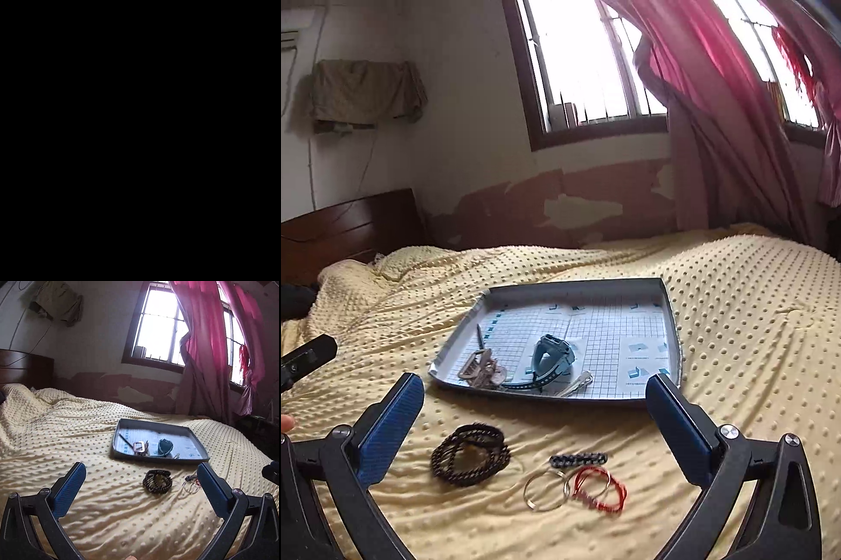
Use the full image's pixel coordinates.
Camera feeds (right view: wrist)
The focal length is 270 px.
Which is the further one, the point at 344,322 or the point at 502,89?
the point at 502,89

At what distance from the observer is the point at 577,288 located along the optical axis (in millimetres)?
497

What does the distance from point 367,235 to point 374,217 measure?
12.1 cm

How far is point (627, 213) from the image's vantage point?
112.2 centimetres

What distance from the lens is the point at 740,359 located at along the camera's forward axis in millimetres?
281

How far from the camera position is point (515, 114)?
112.4 cm

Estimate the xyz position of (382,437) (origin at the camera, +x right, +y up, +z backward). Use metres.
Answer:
(-0.059, -0.053, -0.062)

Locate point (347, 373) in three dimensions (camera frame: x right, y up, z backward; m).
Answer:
(-0.389, -0.165, -0.343)

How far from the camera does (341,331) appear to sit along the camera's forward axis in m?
0.52

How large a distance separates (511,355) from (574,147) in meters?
1.02

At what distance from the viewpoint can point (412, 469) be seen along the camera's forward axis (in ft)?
0.67

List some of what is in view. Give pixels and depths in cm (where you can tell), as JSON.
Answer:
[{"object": "grey tray", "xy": [672, 328], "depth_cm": 35.4}, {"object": "dark wooden headboard", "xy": [337, 232], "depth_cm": 97.4}, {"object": "dark pen", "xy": [480, 336], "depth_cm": 44.6}, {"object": "pale clip", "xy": [578, 383], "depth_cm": 32.4}, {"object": "blue-grey watch", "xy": [554, 356], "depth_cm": 34.4}, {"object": "dotted yellow bedspread", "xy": [776, 344]}]

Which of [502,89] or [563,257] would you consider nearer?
[563,257]

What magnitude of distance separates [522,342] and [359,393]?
0.950 feet

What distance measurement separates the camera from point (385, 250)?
4.120 ft

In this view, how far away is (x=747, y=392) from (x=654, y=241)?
77.9 cm

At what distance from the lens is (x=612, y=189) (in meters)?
1.11

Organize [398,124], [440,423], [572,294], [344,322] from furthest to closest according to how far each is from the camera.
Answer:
[398,124], [344,322], [572,294], [440,423]
